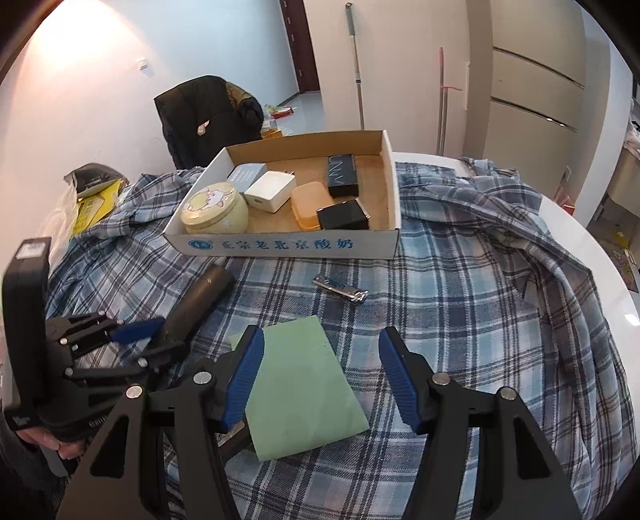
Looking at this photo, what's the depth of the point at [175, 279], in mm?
239mm
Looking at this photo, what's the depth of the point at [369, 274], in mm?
207mm
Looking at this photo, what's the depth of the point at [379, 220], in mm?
238mm
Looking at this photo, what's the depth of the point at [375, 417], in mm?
136mm
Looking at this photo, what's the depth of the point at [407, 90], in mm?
1117mm
